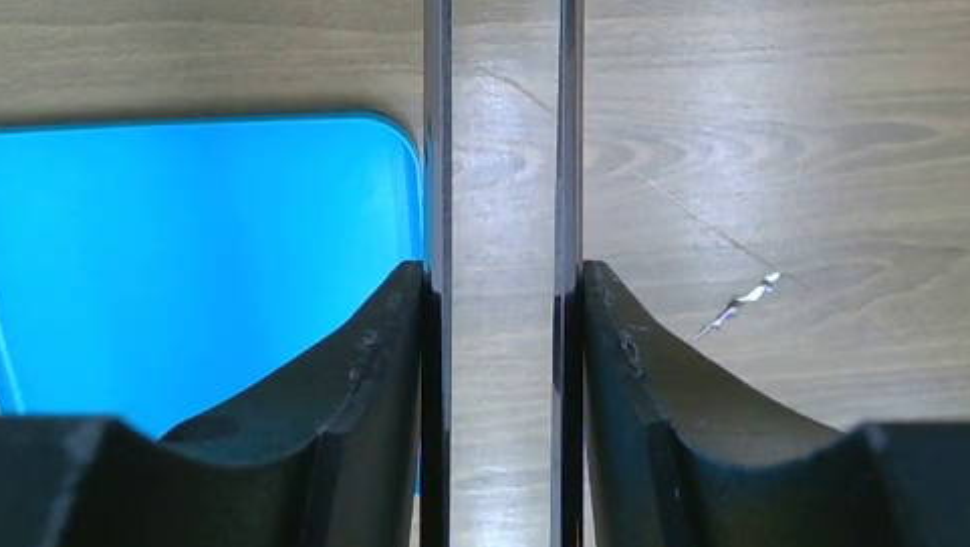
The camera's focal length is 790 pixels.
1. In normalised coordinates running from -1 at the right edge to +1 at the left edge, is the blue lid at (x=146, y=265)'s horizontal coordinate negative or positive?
Positive.
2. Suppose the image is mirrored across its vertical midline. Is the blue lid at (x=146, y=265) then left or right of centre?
Right.
